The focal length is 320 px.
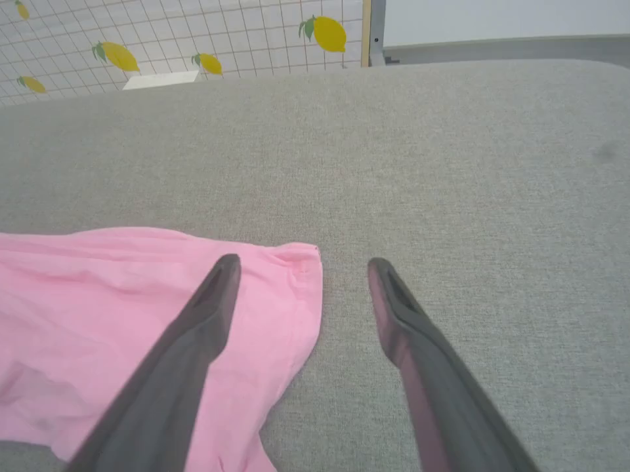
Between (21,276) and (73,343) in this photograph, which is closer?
(73,343)

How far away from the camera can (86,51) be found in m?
0.758

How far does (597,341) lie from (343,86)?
31.2 centimetres

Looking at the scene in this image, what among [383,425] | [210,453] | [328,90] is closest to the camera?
[210,453]

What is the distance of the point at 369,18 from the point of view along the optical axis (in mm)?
701

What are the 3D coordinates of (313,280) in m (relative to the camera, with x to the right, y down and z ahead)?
(-0.002, 0.032, 0.227)

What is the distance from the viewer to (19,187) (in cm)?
29.5

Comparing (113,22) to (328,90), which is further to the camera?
(113,22)

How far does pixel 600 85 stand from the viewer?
1.128 ft

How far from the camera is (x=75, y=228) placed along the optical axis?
0.262m

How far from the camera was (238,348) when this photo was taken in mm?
196

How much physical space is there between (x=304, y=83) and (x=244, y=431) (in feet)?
1.136

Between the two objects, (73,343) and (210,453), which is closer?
(210,453)

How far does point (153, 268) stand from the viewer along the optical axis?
0.218 meters

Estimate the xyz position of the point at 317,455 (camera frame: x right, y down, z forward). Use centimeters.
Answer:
(0.1, 12.3, 18.0)

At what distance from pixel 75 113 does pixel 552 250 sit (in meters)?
0.506

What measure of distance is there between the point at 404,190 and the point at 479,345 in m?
0.126

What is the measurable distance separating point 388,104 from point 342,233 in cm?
16.8

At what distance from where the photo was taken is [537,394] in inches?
7.49

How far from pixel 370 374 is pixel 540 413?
95 mm

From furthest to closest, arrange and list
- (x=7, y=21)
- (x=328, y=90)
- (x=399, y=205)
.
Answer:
(x=7, y=21) → (x=328, y=90) → (x=399, y=205)

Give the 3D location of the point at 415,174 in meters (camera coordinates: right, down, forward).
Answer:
(0.084, -0.052, 0.279)

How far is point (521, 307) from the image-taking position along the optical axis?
21.5cm
